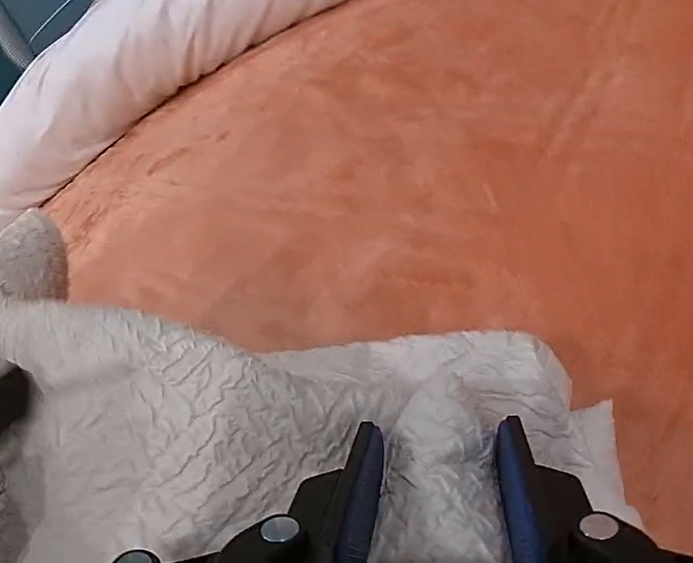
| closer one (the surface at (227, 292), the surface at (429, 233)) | the surface at (429, 233) |
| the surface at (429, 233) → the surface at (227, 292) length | 143 mm |
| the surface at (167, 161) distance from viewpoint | 558 mm |
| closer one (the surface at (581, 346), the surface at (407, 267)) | the surface at (581, 346) |
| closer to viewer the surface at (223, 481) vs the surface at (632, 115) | the surface at (223, 481) |
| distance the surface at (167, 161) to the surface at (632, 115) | 495 mm |
